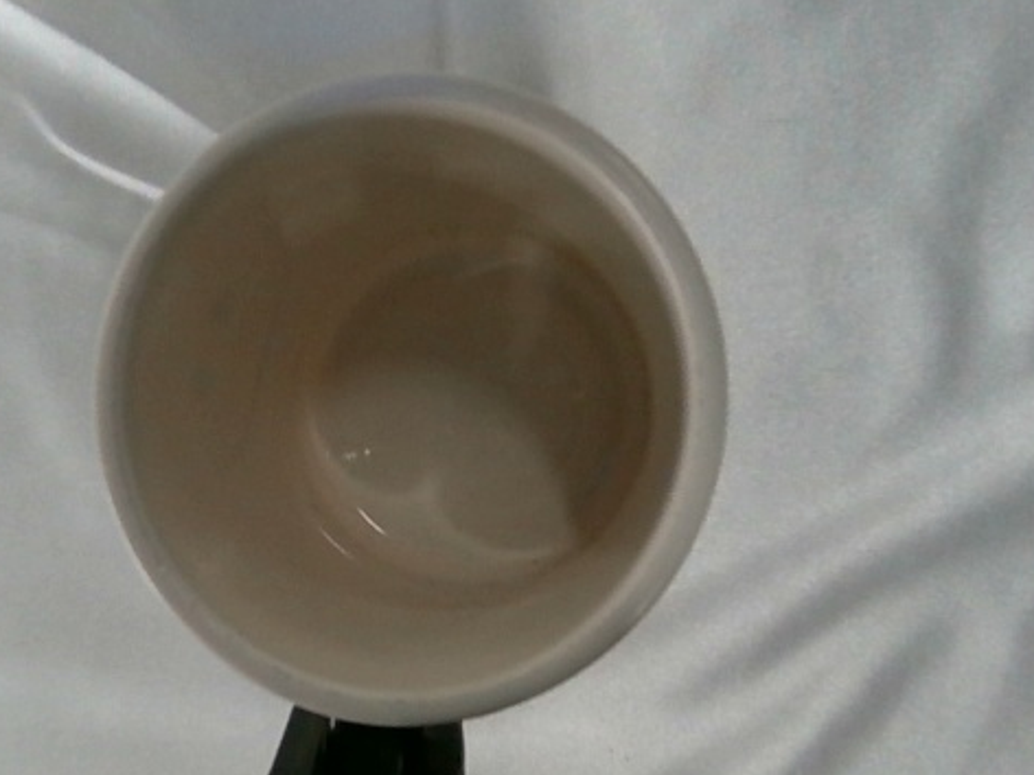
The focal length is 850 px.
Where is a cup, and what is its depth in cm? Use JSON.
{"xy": [415, 355], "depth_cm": 20.3}
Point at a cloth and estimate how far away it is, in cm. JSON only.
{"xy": [868, 701], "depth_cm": 22.1}
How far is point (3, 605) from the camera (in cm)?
24.6
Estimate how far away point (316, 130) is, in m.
0.142
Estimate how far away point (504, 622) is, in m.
0.167
